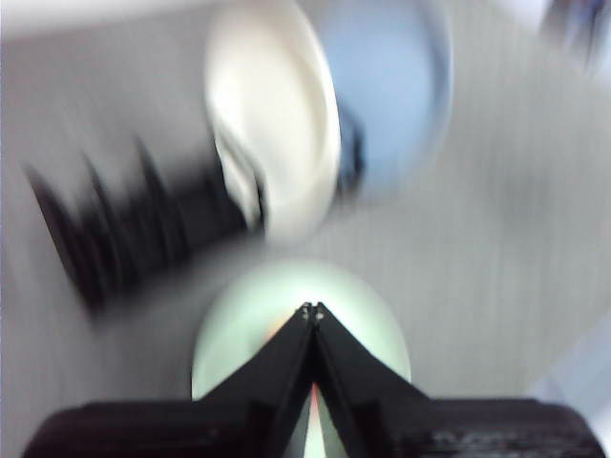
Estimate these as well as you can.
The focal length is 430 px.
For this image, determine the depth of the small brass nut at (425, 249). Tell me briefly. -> This image doesn't seem to have a small brass nut in it.
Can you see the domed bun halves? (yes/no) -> No
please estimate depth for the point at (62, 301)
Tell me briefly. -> Estimated at 433 mm.
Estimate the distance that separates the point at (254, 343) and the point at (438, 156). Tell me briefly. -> My estimate is 389 mm.
